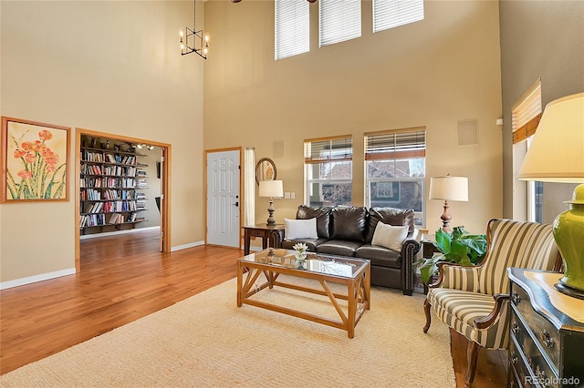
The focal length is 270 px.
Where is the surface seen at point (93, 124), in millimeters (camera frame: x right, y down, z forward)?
(-3041, -1070, 4188)

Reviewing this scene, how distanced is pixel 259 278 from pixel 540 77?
3.51 metres

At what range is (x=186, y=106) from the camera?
18.5 ft

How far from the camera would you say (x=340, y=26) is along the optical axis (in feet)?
15.2

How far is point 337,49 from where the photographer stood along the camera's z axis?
4617mm

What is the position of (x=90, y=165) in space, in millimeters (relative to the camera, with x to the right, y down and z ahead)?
(-4863, -695, 6605)

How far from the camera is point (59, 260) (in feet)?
12.5

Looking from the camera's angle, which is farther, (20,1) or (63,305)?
(20,1)

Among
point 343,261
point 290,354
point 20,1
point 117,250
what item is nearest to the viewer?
point 290,354

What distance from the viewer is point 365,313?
259 cm

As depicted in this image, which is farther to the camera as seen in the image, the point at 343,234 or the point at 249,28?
the point at 249,28

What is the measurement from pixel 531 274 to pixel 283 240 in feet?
9.49

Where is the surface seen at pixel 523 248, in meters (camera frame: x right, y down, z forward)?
(1.67, 0.39, 1.98)

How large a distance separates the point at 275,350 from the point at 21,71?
4.50m

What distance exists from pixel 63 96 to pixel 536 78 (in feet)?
18.3

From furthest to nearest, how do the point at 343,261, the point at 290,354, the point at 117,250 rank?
the point at 117,250, the point at 343,261, the point at 290,354

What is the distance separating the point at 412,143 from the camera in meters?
4.10

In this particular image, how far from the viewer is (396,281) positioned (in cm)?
310

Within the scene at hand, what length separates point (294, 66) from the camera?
4.98 metres

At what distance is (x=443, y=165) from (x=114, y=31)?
5.53 m

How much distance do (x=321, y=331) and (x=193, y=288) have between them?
176cm

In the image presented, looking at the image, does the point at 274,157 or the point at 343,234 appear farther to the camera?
the point at 274,157

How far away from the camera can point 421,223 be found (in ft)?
13.4
